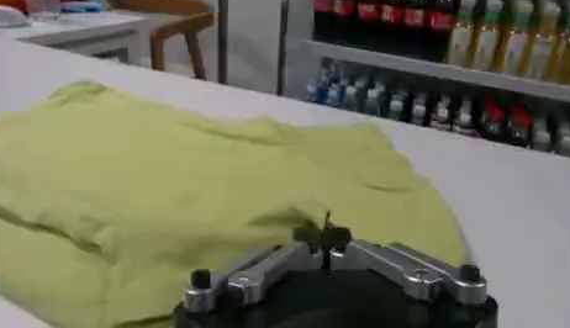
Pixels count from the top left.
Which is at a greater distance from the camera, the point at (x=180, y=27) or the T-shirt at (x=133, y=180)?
The point at (x=180, y=27) is farther.
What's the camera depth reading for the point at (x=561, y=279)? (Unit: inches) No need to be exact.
12 in, roughly.
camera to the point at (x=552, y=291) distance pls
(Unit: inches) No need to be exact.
About 11 in from the camera.
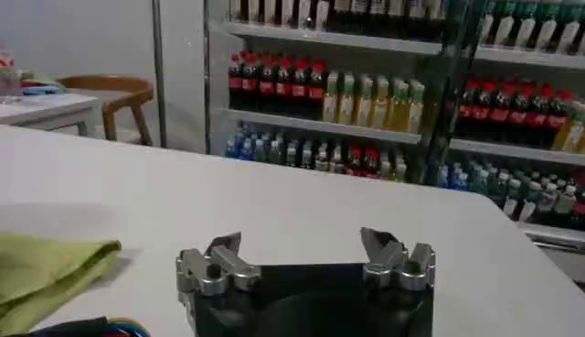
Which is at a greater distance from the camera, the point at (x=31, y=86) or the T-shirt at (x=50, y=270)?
The point at (x=31, y=86) is farther.
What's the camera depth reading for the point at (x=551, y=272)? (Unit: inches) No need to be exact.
16 in, roughly.
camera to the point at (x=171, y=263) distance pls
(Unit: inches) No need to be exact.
About 14 in from the camera.
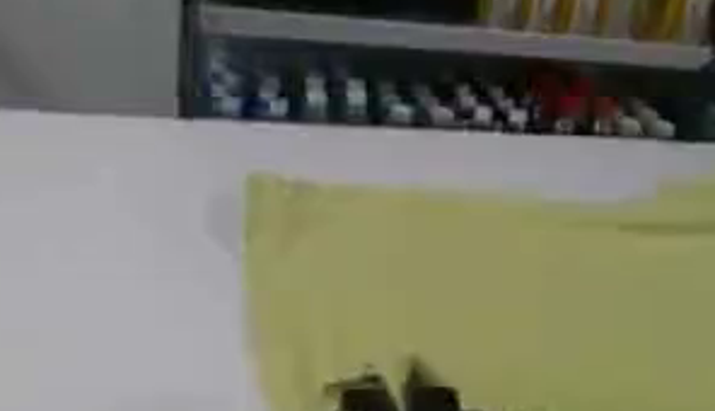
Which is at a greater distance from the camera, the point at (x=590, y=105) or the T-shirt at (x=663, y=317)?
The point at (x=590, y=105) is farther.
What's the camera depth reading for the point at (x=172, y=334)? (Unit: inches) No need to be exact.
13 in, roughly.
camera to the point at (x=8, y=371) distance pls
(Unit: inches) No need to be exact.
About 11 in from the camera.
